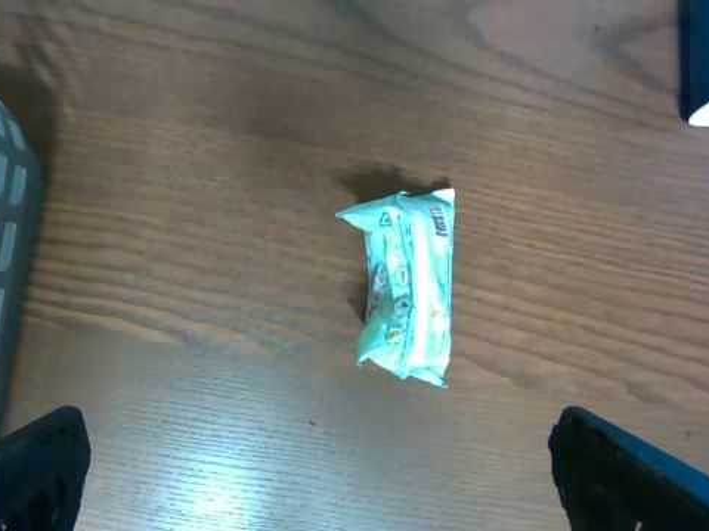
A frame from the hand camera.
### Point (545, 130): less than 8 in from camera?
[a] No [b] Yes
[a]

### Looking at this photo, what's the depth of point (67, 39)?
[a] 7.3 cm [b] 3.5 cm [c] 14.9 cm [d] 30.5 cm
[d]

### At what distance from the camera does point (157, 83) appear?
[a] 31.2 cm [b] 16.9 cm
[a]

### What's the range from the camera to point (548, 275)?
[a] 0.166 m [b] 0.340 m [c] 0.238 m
[b]

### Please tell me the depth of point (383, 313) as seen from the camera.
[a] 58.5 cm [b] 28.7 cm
[b]

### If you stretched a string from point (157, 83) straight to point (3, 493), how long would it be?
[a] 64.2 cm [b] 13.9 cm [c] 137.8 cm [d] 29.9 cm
[d]

